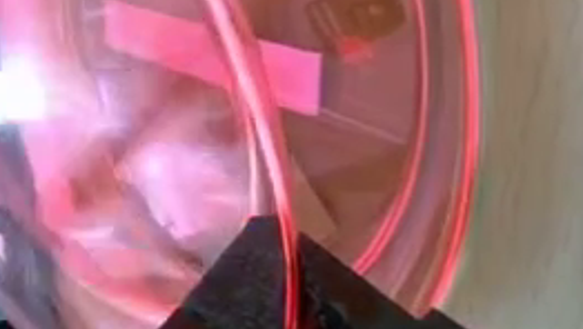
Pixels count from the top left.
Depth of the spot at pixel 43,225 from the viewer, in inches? 6.7 inches
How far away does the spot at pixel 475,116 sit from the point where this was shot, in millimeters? 109 millimeters
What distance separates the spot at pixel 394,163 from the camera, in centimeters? 11.9 centimeters
